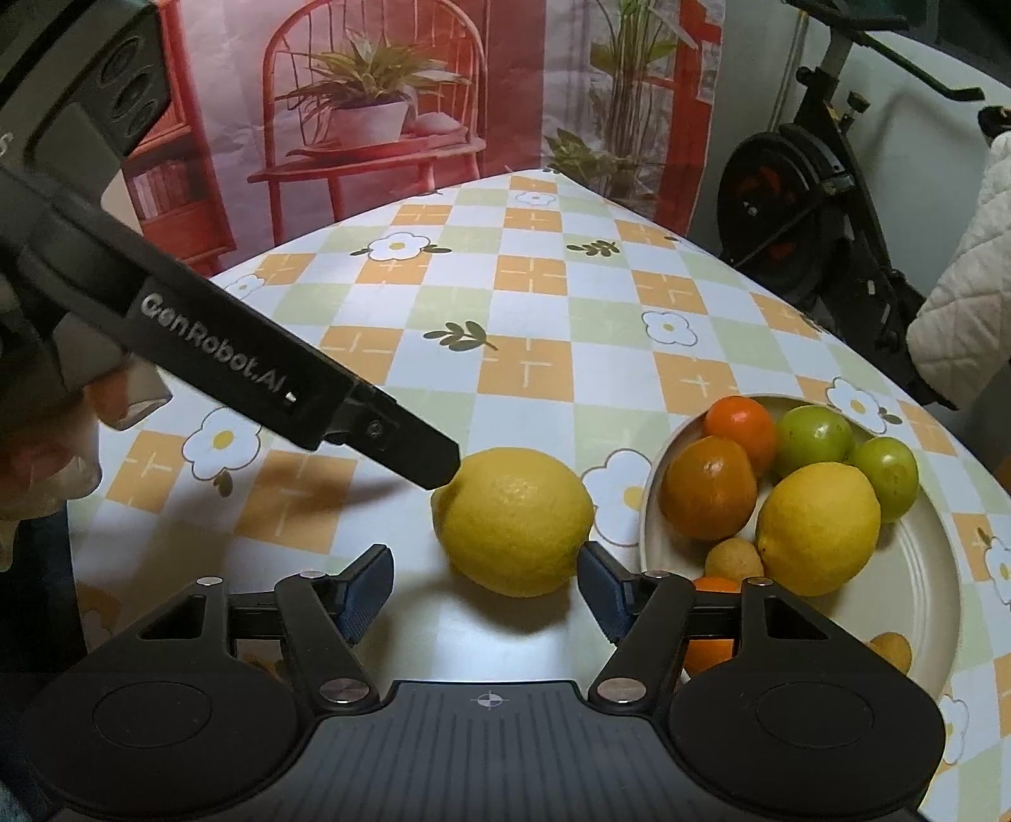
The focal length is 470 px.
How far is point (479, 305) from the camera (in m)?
0.32
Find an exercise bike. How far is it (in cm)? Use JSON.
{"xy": [798, 224], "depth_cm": 85.5}
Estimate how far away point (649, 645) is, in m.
0.07
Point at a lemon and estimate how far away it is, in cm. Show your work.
Pixel: (514, 518)
Edges: (483, 586), (534, 450)
Apparent size = sqrt((534 - 483)^2 + (586 - 450)^2) = 145 px
Physical size ≈ 5.3 cm
Distance from the camera = focal length * physical size / apparent size = 470 * 5.3 / 145 = 17.2 cm
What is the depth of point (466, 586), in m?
0.20
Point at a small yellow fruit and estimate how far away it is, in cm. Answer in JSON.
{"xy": [732, 560], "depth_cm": 16.8}
